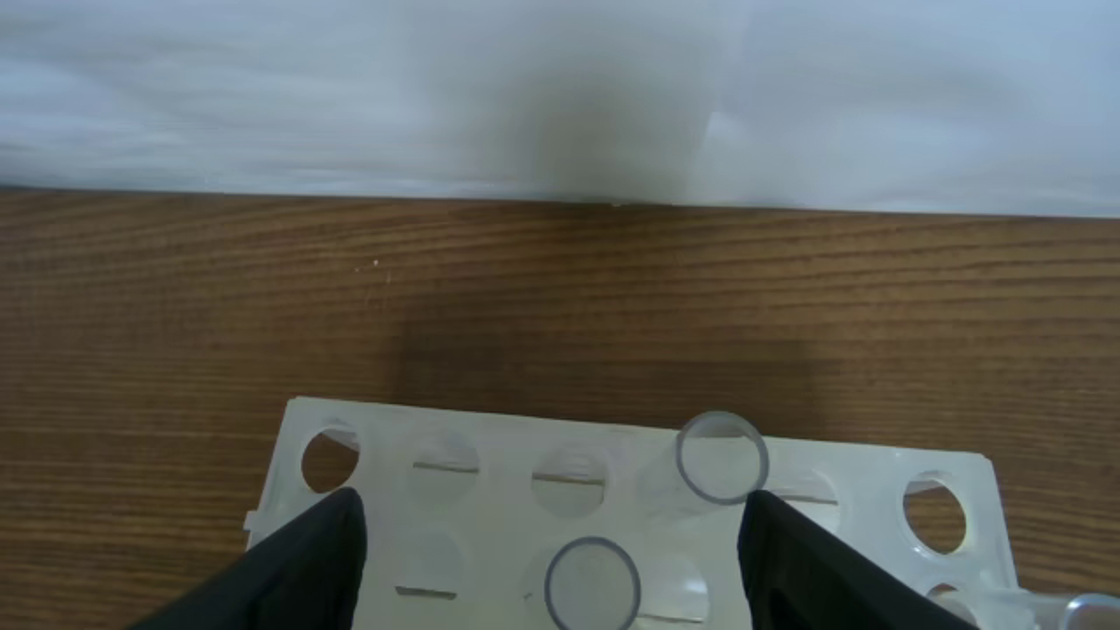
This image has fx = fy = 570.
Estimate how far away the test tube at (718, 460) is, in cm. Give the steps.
True size ~ 3.1 cm
Edges: (664, 515), (752, 427)
Size in the image = sqrt((752 - 664)**2 + (515 - 427)**2) = 124 px
Depth = focal length * true size / size in the image = 570 * 3.1 / 124 = 14.2 cm
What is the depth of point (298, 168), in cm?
27.7
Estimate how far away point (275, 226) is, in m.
0.286
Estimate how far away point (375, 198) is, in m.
0.289
